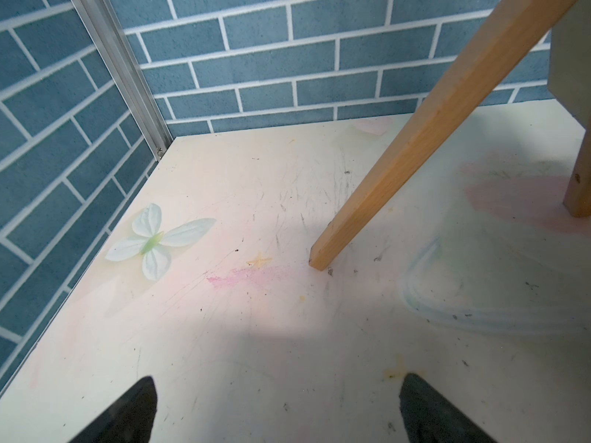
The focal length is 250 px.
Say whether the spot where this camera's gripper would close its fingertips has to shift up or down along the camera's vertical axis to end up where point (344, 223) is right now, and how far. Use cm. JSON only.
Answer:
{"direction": "up", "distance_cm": 5.4}

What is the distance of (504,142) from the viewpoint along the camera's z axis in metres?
0.308

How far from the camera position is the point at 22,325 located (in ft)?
0.748

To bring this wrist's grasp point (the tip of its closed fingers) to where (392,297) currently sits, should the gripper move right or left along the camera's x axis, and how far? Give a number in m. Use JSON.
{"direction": "right", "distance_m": 0.078}

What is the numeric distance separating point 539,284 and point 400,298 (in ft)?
0.312

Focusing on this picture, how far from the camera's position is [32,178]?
9.76 inches

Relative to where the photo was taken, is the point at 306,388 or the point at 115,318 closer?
the point at 306,388

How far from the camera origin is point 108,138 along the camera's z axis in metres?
0.345

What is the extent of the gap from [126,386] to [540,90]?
58.1 cm

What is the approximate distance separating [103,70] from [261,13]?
230mm

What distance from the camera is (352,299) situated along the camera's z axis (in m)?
0.188

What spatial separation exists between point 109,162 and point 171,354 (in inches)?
11.87

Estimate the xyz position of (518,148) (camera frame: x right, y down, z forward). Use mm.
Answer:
(245, -75, 299)

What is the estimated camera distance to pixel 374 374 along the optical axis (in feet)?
0.501

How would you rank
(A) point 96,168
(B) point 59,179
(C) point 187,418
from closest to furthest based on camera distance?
(C) point 187,418, (B) point 59,179, (A) point 96,168

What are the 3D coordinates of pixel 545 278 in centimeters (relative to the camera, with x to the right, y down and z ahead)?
(17.7, 3.8, 18.8)

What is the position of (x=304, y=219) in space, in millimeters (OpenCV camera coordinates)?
(8, -1, 252)

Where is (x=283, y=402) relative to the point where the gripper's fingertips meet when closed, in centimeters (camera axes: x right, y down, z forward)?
(-0.1, 4.8, 5.5)

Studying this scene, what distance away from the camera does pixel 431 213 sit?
0.239 m

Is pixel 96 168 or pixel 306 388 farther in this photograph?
pixel 96 168

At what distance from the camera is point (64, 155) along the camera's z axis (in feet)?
0.928

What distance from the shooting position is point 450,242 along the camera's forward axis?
21.5 centimetres

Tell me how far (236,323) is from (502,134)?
1.181 feet

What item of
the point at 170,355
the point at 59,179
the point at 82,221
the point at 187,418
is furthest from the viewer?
the point at 82,221

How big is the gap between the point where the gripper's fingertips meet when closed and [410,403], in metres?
0.046

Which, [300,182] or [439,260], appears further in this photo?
[300,182]

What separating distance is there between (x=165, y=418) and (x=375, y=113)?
1.429ft
